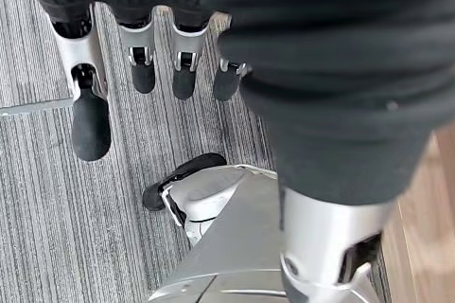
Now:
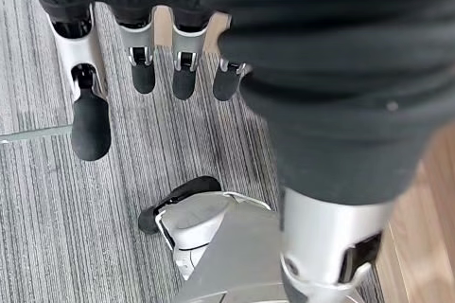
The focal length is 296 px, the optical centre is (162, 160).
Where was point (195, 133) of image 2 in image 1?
[201, 107]
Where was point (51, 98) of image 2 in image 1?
[52, 68]
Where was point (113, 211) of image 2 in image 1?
[117, 188]
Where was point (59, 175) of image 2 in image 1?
[61, 150]
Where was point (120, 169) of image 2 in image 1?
[124, 144]
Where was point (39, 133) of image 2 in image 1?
[40, 106]
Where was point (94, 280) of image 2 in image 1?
[98, 255]
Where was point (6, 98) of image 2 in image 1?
[4, 69]
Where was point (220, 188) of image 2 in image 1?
[227, 166]
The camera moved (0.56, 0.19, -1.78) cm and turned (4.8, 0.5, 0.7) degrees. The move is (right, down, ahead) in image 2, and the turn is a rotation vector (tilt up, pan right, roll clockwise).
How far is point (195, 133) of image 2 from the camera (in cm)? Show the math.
In image 1: (201, 107)
Lens distortion: small
Without the rotation = (201, 107) rotated by (-4.8, -0.5, -0.7) degrees = (197, 132)
Disparity in x = 197 - 195 = 2 px, too small to triangulate
Depth ≈ 63.4 cm
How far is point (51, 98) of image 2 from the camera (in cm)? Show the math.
In image 1: (52, 68)
Lens distortion: small
Without the rotation = (52, 68) rotated by (-4.8, -0.5, -0.7) degrees = (51, 96)
Disparity in y = 96 - 98 = -2 px, too small to triangulate
Depth ≈ 63.0 cm
